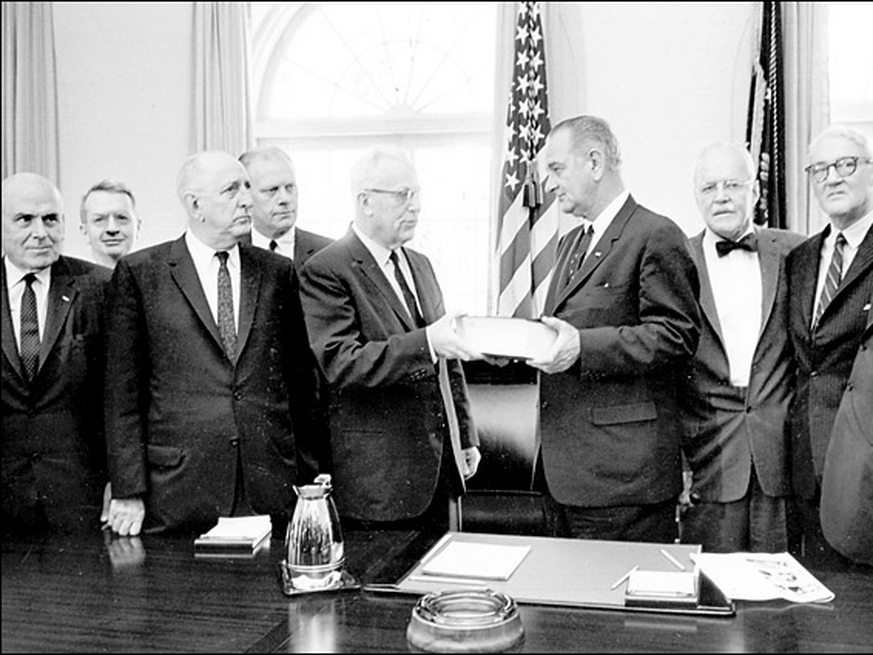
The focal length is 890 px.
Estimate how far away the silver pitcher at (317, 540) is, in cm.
191.0
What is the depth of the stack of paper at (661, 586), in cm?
175.9
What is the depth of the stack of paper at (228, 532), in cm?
214.5
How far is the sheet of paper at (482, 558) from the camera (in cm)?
201.4
